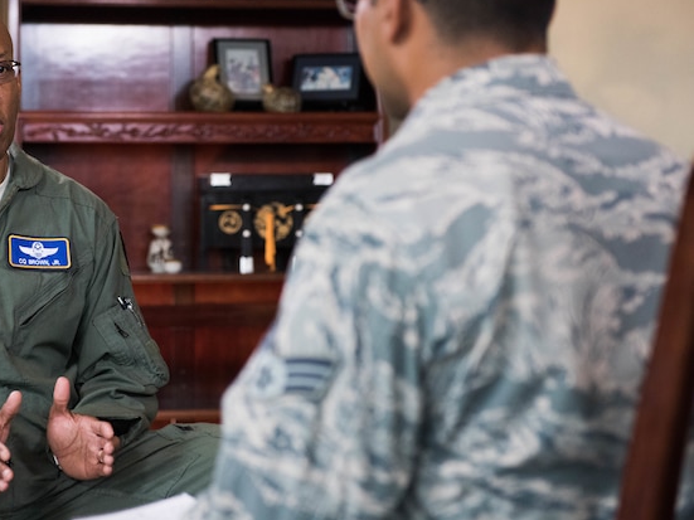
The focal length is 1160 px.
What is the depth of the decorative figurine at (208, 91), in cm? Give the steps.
Edge pixels: (212, 64), (212, 112)
Real size ≈ 17.4 cm
Apparent size = 112 − 64 = 48 px
Distance from the camera = focal length × real size / apparent size = 1160 × 17.4 / 48 = 420.5 cm
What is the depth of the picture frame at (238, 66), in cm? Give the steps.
Edge pixels: (242, 38), (242, 102)
Real size ≈ 24.2 cm
Apparent size = 102 − 38 = 64 px
Distance from the camera = focal length × real size / apparent size = 1160 × 24.2 / 64 = 438.6 cm
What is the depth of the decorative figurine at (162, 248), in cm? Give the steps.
Edge pixels: (159, 224), (159, 273)
Real size ≈ 18.3 cm
Apparent size = 273 − 224 = 49 px
Distance from the camera = focal length × real size / apparent size = 1160 × 18.3 / 49 = 433.2 cm
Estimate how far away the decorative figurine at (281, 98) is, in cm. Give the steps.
Edge pixels: (261, 98), (301, 98)
Real size ≈ 14.4 cm
Apparent size = 301 − 261 = 40 px
Distance from the camera = focal length × real size / apparent size = 1160 × 14.4 / 40 = 417.6 cm
